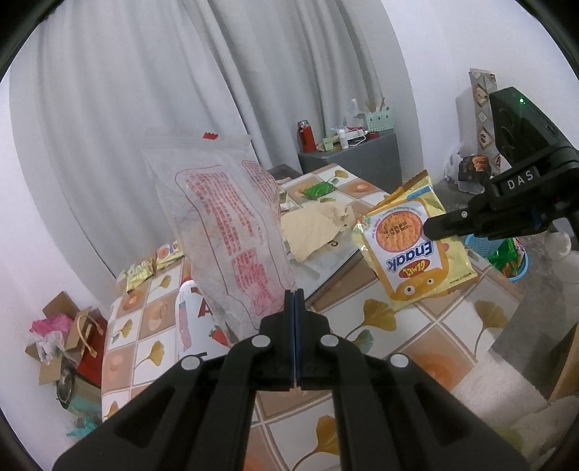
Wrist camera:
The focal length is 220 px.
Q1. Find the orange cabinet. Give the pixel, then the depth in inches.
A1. I don't see an orange cabinet.

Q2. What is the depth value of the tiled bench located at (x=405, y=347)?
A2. It's 7.0 inches away.

